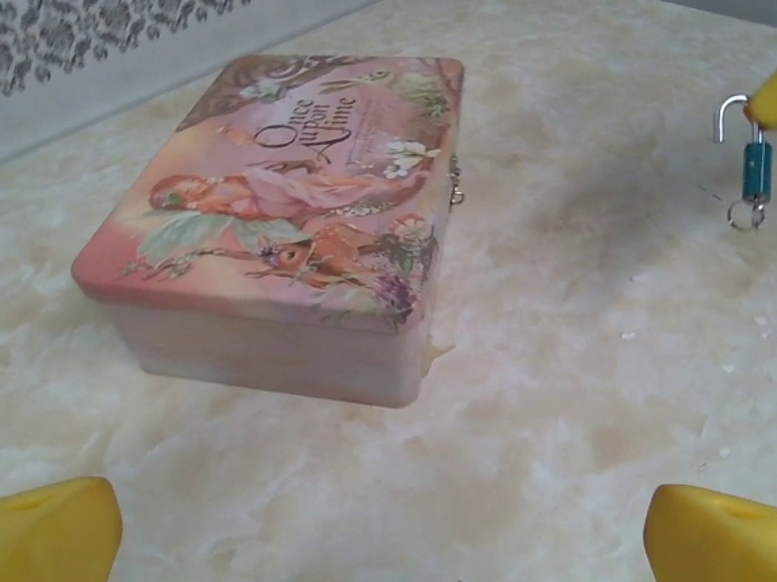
Relative to the gripper, the tin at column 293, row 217 is on the left.
The gripper's remaining advance to be level with the tin is 0.20m.
Distance from the claw tips to the padlock is estimated at 0.25m.
